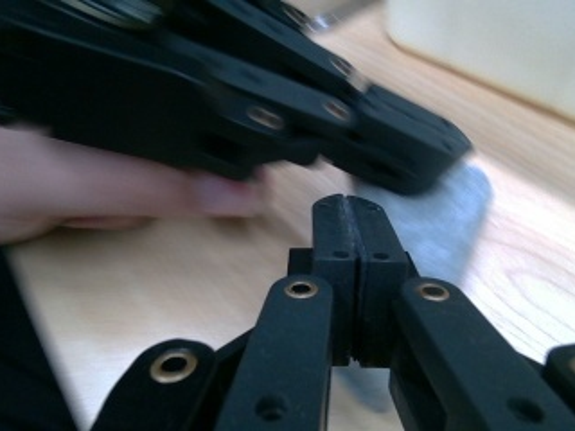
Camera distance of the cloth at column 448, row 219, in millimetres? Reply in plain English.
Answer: The cloth at column 448, row 219 sits about 102mm away.
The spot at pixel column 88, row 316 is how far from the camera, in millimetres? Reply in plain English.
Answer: Approximately 152mm.
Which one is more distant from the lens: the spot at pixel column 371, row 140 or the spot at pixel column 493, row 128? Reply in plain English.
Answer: That would be the spot at pixel column 493, row 128.
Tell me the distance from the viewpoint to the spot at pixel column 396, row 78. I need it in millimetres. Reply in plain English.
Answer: Looks like 209mm.
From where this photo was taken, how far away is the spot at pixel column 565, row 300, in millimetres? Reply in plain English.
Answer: Approximately 123mm.
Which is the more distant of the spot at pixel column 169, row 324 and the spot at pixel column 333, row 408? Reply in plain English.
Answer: The spot at pixel column 169, row 324 is farther.
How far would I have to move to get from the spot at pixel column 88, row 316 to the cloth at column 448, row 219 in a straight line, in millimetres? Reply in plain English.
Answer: Around 133mm.
